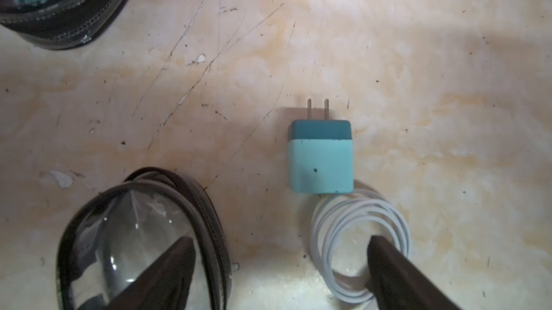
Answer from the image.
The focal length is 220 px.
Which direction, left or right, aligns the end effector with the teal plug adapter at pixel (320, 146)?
right
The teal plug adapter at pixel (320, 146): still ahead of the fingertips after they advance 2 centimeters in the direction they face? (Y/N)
Y
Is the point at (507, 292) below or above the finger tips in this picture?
below
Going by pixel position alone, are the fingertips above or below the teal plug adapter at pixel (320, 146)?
below
